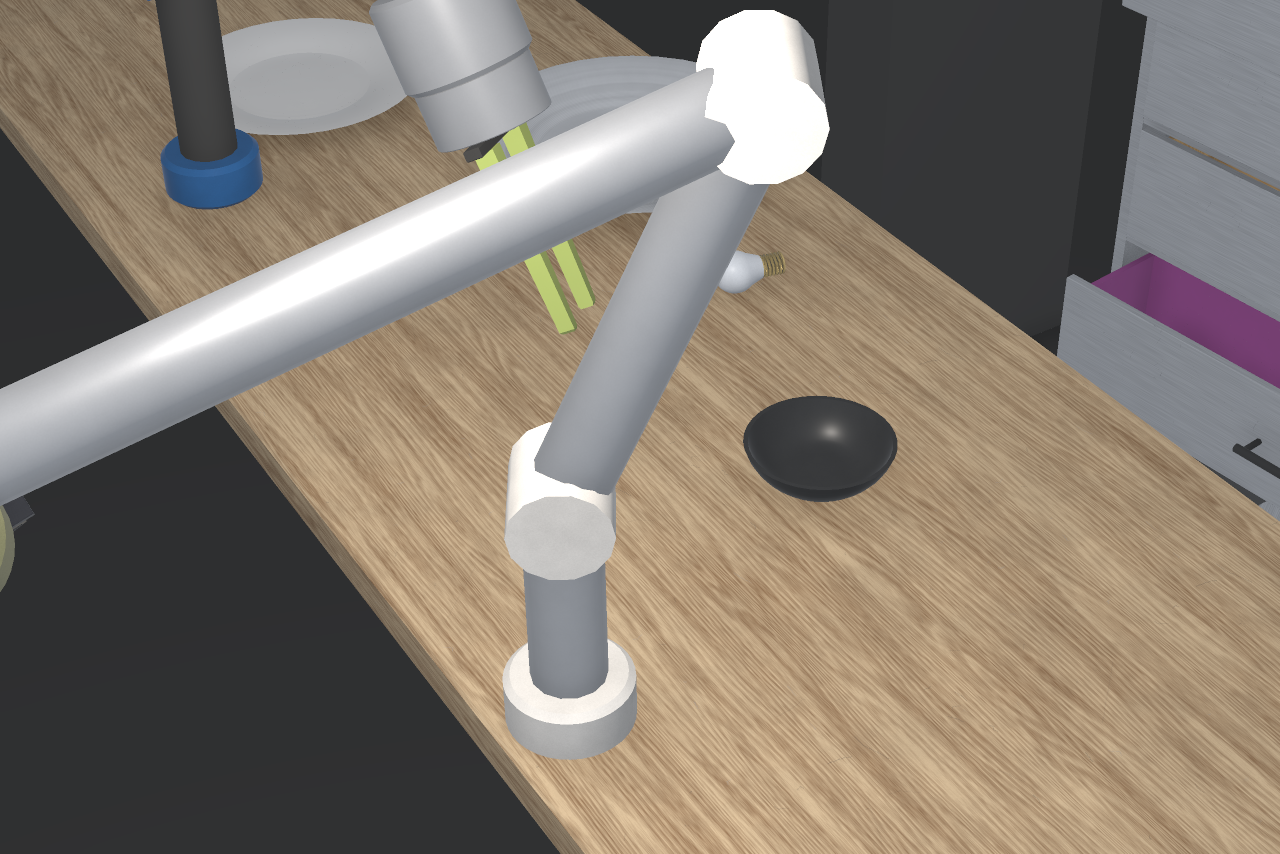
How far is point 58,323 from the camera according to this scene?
3144mm

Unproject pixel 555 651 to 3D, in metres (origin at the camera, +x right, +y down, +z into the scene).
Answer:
(-0.045, 0.120, 1.133)

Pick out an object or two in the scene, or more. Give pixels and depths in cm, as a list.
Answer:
- plate [308, 75]: 179.2 cm

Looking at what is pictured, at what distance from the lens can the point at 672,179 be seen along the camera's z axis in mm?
933

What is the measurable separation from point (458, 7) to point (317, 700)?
1535 mm

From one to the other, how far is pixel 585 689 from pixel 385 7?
378 millimetres

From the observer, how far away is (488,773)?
2.411 metres

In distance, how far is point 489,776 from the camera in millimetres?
2407

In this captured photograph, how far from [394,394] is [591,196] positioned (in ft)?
1.786

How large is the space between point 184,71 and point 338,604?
1175 mm

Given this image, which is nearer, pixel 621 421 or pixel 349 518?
pixel 621 421

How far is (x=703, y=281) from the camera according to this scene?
0.993 meters

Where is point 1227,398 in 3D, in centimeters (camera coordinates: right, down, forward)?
(68.3, -3.3, 247.2)

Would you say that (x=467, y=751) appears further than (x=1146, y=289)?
No

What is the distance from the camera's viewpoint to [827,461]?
136.5 cm

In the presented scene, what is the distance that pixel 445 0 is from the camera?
1.098 meters

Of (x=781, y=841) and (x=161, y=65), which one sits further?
(x=161, y=65)

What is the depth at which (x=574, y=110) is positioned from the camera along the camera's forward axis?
173.4 cm
